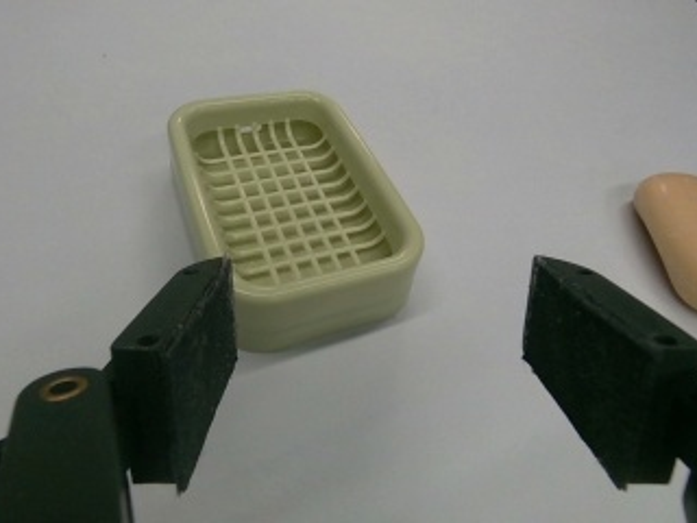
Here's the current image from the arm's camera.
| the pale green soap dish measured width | 9 centimetres |
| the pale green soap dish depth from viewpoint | 22 centimetres |
